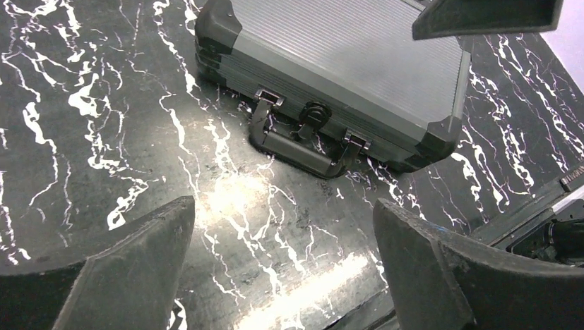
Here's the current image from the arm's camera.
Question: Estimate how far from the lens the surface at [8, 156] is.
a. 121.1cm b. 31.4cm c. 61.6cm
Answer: b

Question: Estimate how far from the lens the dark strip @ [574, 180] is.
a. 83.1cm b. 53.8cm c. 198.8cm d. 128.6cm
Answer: b

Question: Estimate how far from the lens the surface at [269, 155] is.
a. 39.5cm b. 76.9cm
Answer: a

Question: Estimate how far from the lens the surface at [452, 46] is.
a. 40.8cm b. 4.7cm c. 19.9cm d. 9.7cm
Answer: a

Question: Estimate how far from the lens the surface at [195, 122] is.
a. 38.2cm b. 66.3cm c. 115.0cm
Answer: a

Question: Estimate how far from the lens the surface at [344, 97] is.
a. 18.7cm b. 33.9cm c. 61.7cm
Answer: b

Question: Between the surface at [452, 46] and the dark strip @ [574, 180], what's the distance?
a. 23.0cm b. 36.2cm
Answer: b

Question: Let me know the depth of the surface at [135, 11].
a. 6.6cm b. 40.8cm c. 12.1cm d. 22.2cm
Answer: b

